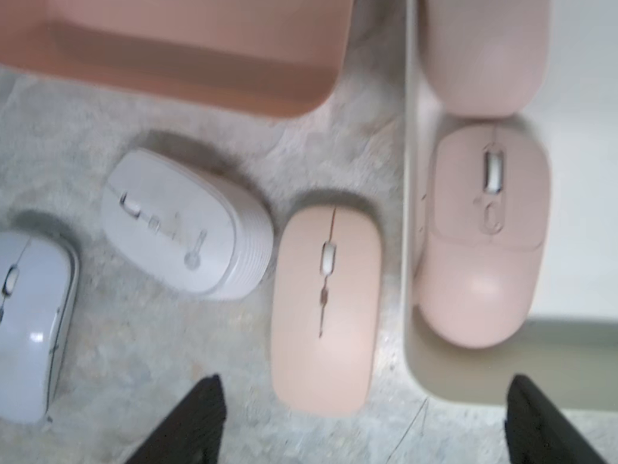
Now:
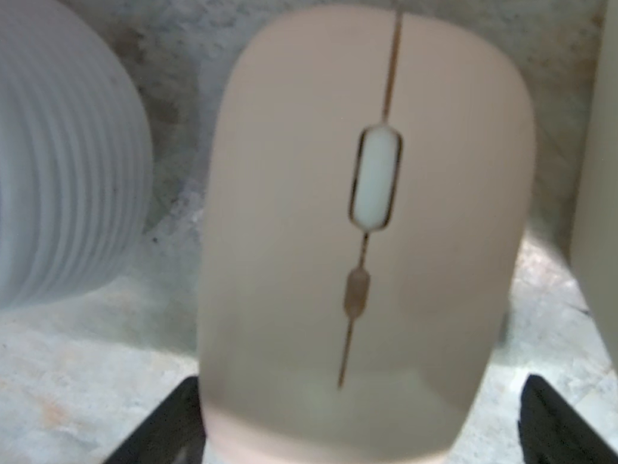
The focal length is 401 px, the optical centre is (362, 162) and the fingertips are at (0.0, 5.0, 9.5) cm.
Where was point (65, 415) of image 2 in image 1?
[201, 370]
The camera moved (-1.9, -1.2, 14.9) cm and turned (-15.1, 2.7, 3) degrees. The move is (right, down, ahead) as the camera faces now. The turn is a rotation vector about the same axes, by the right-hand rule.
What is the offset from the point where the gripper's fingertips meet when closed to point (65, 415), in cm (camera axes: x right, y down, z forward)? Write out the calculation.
In image 1: (201, 370)
Lens distortion: small
Corrected for the turn = (201, 370) rotated by (15.1, -2.7, -3) degrees = (203, 260)
Shift in y = 260 - 415 = -155 px
Pixels from centre = 260 - 162 = 98 px
Depth = (focal length * move down - pixels from centre * move ahead) / shift = (401 * (-1.2) - 98 * 14.9) / (-155) = (-481.2 - 1460.2) / (-155) = -1941.4 / (-155) = 12.5 cm
Right of the camera ~ -9.3 cm
Down from the camera ~ 7.4 cm
Offset = (right, down, depth) - fingertips = (-9.3, 7.4, 12.5) - (0.0, 5.0, 9.5) = (-9.3, 2.4, 3.0) cm
Would the fingertips close on that exact spot? no
